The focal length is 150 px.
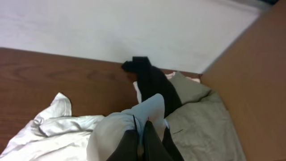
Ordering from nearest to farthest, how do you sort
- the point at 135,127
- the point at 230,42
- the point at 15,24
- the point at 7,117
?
the point at 135,127 < the point at 7,117 < the point at 15,24 < the point at 230,42

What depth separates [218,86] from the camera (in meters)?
0.636

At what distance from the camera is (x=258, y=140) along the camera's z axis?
1.501ft

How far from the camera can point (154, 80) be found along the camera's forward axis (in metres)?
0.595

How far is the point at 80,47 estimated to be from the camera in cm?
57.5

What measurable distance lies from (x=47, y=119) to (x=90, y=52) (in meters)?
0.295

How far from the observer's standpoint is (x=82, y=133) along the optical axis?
451 mm

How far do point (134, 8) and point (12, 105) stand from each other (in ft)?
1.601

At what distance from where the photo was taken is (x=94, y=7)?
0.448m

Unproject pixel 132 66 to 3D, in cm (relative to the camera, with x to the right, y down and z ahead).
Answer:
(-4.0, -5.9, 64.0)

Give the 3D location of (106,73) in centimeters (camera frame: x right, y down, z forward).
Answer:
(-14.6, -2.6, 61.3)

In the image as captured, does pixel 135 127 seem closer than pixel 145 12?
Yes

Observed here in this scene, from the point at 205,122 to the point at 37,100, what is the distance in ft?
1.932

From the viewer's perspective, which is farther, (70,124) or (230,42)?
(230,42)

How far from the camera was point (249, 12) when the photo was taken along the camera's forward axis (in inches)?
19.58

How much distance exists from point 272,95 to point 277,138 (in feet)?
0.407

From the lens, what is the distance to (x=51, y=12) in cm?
44.7
